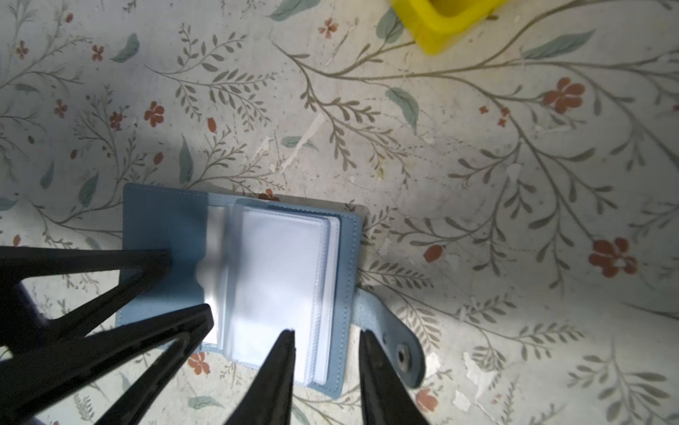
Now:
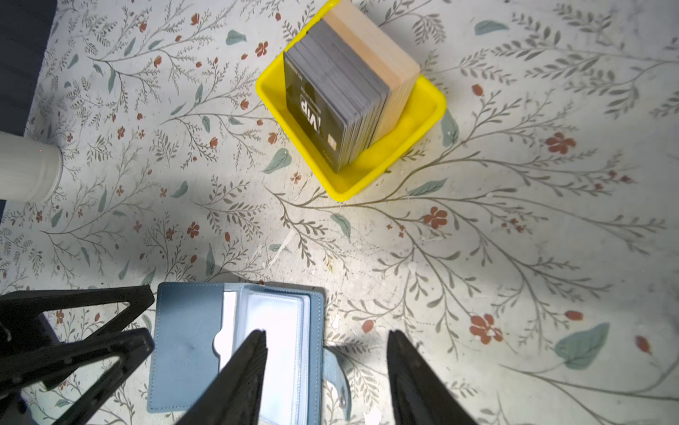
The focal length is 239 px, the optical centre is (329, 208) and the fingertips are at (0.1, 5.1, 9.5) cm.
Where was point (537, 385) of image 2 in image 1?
[672, 328]
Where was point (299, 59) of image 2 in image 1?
out of view
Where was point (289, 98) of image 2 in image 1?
out of view
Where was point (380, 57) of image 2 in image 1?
out of view
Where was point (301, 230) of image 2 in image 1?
[335, 115]
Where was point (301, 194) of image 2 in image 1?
[336, 56]
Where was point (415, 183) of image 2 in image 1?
[537, 38]
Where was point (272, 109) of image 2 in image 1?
out of view
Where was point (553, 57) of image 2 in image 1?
out of view
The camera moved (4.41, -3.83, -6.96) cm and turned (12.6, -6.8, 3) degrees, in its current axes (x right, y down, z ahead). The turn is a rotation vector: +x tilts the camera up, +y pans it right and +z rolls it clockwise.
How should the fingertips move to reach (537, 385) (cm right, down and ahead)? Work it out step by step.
Match in image 1: (672, 328)
Lens distortion: small
With the camera's turn undone = (672, 328) rotated by (-12.6, 6.8, -3) degrees = (865, 417)
Disparity in x = 865 − 537 = 328 px
Pixels from centre = 865 − 329 = 536 px
Depth = (focal length × move right − pixels from centre × move ahead) ÷ disparity = (239 × 4.41 − 536 × (-6.96)) ÷ 328 = (1053.99 − (-3730.56)) ÷ 328 = 4784.55 ÷ 328 = 14.6 cm
Right of the camera ≈ 12.8 cm
Down from the camera ≈ 10.1 cm
Offset = (right, down, depth) − fingertips = (12.8, 10.1, 14.6) − (0.1, 5.1, 9.5) = (12.7, 5.0, 5.1) cm
Between the fingers? no
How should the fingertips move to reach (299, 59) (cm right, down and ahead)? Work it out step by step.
Match in image 1: out of view, so can't triangulate
Depth ≈ 18.1 cm
Right of the camera ≈ -2.3 cm
Down from the camera ≈ -10.6 cm
Offset = (right, down, depth) − fingertips = (-2.3, -10.6, 18.1) − (0.1, 5.1, 9.5) = (-2.4, -15.7, 8.6) cm
Between the fingers? no
